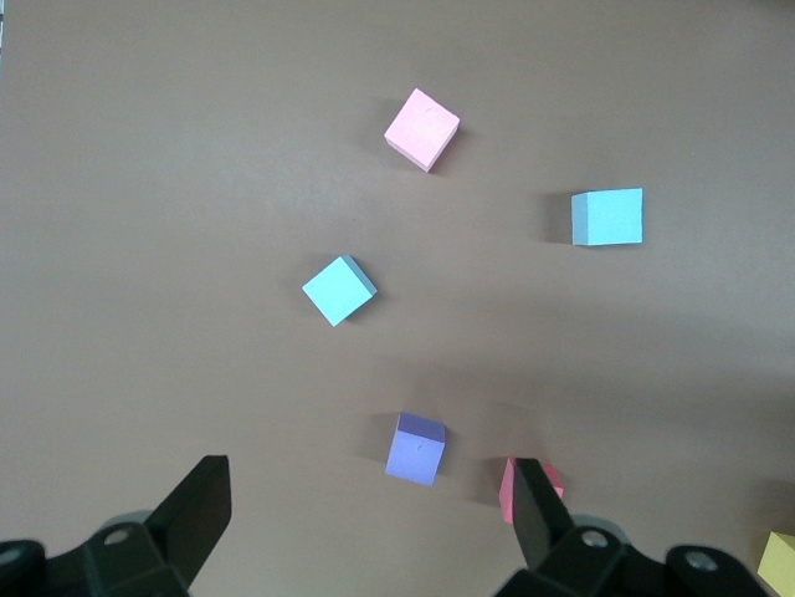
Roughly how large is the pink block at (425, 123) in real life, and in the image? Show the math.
Actual size ≈ 6.6 cm
Edges: (404, 154), (439, 104)
Apparent size = √((439 - 404)² + (154 - 104)²) = 61 px
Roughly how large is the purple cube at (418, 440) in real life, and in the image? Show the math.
Actual size ≈ 7.9 cm
Edges: (408, 479), (425, 418)
Apparent size = √((425 - 408)² + (479 - 418)²) = 63 px
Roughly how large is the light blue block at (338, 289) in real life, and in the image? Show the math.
Actual size ≈ 6.8 cm
Edges: (316, 307), (361, 272)
Apparent size = √((361 - 316)² + (307 - 272)²) = 57 px
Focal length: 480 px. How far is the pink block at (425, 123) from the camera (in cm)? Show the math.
Distance = focal length × actual size / apparent size = 480 × 6.6 / 61 = 51.9 cm
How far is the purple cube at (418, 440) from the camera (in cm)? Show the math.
Distance = focal length × actual size / apparent size = 480 × 7.9 / 63 = 60.2 cm
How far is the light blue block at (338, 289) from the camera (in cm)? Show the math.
Distance = focal length × actual size / apparent size = 480 × 6.8 / 57 = 57.3 cm
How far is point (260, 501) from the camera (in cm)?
67.5
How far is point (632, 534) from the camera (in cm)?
64.7
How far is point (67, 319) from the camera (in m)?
0.655
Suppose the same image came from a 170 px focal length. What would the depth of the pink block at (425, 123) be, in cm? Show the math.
Distance = focal length × actual size / apparent size = 170 × 6.6 / 61 = 18.4 cm
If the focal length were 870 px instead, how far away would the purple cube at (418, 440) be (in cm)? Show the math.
Distance = focal length × actual size / apparent size = 870 × 7.9 / 63 = 109.1 cm
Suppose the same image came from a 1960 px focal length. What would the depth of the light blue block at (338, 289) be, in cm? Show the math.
Distance = focal length × actual size / apparent size = 1960 × 6.8 / 57 = 233.8 cm
